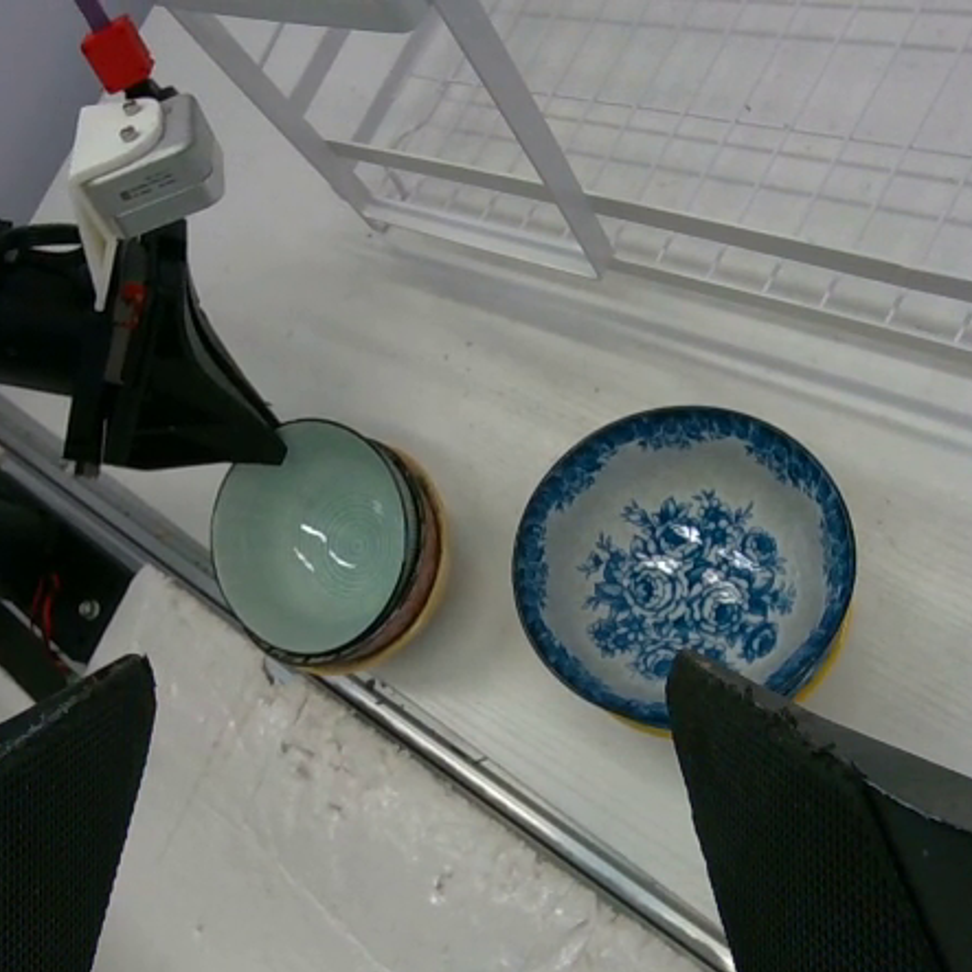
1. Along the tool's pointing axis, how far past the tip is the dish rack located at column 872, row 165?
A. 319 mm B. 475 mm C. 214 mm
A.
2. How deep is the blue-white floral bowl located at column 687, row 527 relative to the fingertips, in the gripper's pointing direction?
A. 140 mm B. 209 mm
A.
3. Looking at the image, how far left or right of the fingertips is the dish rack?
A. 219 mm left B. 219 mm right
B.
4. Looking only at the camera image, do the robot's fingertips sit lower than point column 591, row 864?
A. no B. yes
A.
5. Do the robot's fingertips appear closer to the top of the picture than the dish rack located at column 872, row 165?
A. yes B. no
B.
